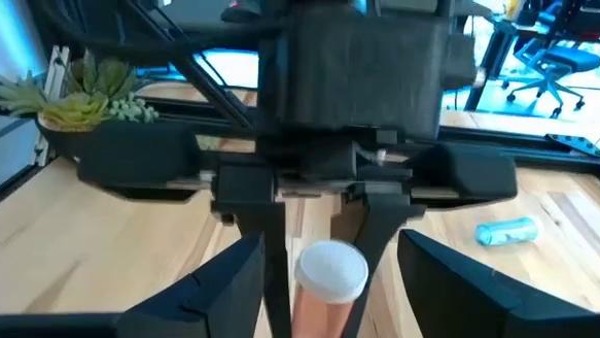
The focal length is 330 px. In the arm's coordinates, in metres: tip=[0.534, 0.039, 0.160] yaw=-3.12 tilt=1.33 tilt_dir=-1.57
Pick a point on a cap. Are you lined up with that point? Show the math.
Cap: at (329, 270)
Going straight down, the gripper lands at: (329, 289)
Gap right in the picture ≈ 0.000 m
Gap up in the picture ≈ 0.005 m
Picture right, in the arm's axes = (cos(yaw), sin(yaw)) = (cos(-3.12), sin(-3.12)) = (-1.000, -0.022)
Picture up, in the arm's axes = (-sin(yaw), cos(yaw)) = (0.022, -1.000)
Move = gap right · picture right + gap up · picture up = 0.000 · (-1.000, -0.022) + 0.005 · (0.022, -1.000) = (0.000, -0.005) m
Target = tip + move = (0.534, 0.039) + (0.000, -0.005) = (0.534, 0.034) m
Distance to move = √(0.000² + (-0.005)²) = 0.005 m
Lined up (within 0.02 m)? 0.005 < 0.02, so yes
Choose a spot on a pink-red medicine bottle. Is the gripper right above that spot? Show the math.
Pink-red medicine bottle: at (317, 336)
Going straight down, the gripper lands at: (329, 289)
Gap right in the picture ≈ -0.001 m
Gap up in the picture ≈ 0.001 m
Picture right, in the arm's axes = (cos(yaw), sin(yaw)) = (cos(-3.12), sin(-3.12)) = (-1.000, -0.022)
Picture up, in the arm's axes = (-sin(yaw), cos(yaw)) = (0.022, -1.000)
Move = gap right · picture right + gap up · picture up = -0.001 · (-1.000, -0.022) + 0.001 · (0.022, -1.000) = (0.001, -0.001) m
Target = tip + move = (0.534, 0.039) + (0.001, -0.001) = (0.535, 0.038) m
Distance to move = √(0.001² + (-0.001)²) = 0.001 m
Lined up (within 0.02 m)? 0.001 < 0.02, so yes
